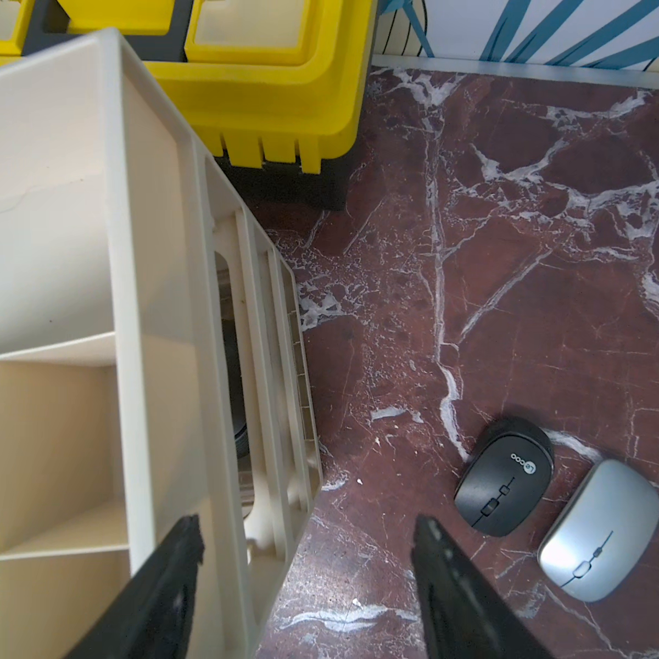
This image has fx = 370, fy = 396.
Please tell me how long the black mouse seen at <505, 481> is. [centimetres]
About 9.9 cm.
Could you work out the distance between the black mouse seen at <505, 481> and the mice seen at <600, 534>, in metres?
Somewhere around 0.081 m.
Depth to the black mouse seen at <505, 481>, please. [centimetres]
31.6 cm or so.
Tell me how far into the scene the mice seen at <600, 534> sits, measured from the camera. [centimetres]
It's 30.4 cm away.
